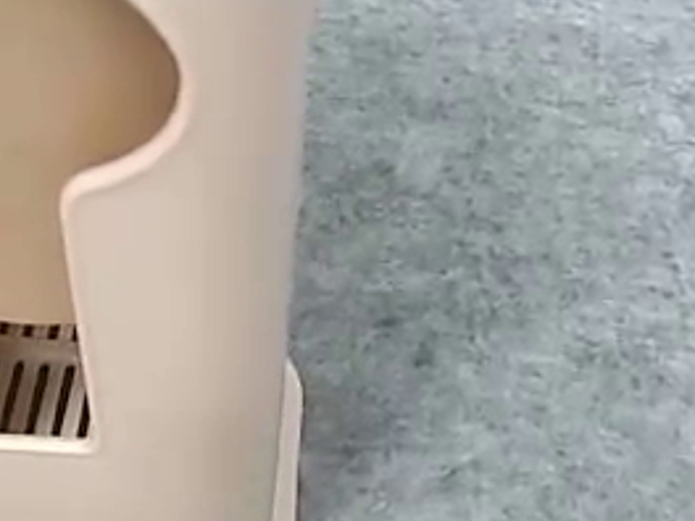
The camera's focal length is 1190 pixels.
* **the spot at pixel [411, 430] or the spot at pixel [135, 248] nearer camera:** spot at pixel [135, 248]
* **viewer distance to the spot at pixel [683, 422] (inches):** 8.3
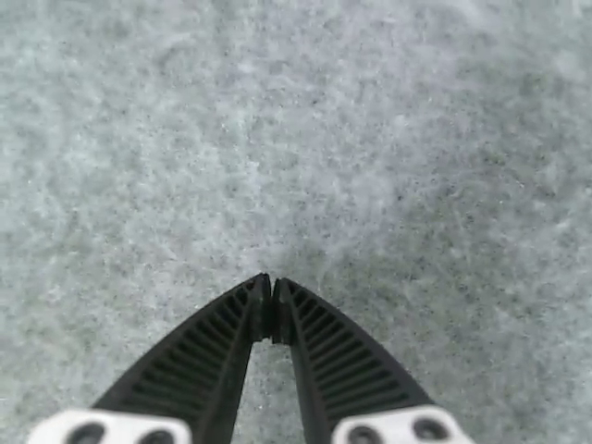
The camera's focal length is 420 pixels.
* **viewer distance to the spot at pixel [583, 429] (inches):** 6.2
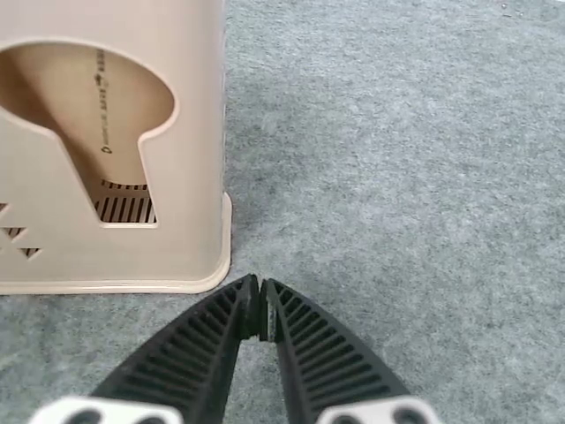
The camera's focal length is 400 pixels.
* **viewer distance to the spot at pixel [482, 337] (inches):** 7.1
